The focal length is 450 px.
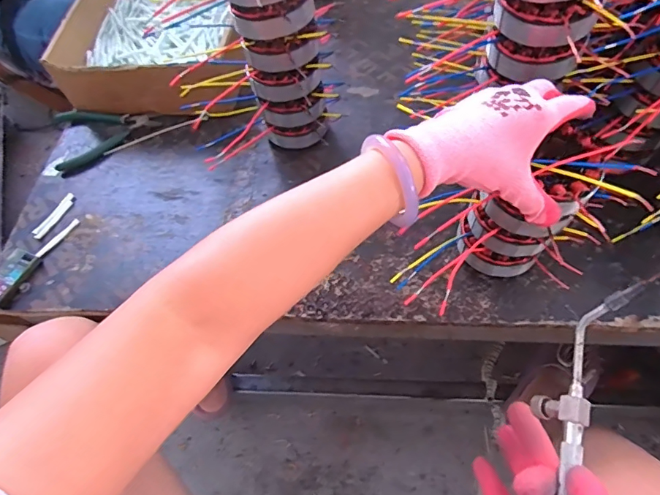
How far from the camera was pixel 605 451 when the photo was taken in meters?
0.422

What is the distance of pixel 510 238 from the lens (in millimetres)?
437

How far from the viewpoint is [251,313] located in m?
0.284

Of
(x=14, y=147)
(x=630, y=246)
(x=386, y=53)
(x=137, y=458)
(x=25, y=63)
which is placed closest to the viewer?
(x=137, y=458)

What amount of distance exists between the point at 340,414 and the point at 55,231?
0.649 m

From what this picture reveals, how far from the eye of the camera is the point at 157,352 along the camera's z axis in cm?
24.3

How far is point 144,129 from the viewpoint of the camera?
63.1 cm

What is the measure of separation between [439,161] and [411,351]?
0.776m

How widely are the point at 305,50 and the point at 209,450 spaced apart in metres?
0.812

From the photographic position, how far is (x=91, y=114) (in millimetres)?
657

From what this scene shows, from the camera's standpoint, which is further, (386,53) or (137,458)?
(386,53)

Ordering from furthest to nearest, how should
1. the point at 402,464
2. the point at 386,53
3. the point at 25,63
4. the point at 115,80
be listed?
the point at 25,63 > the point at 402,464 > the point at 386,53 > the point at 115,80

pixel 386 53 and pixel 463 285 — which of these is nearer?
pixel 463 285

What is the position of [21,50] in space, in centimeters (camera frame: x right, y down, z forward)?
(-66.3, -42.4, 97.8)

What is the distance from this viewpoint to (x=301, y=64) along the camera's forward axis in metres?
0.503

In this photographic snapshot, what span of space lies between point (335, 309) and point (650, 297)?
0.330m

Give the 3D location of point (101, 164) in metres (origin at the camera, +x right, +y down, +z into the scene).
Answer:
(-0.311, -0.114, 0.618)

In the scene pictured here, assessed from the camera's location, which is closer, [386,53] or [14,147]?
[386,53]

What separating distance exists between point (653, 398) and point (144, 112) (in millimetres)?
944

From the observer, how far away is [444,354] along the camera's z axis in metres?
1.002

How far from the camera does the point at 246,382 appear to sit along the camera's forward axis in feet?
2.822

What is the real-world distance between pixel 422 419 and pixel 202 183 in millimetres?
660

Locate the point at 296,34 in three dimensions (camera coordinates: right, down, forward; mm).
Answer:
(-35, -223, 472)
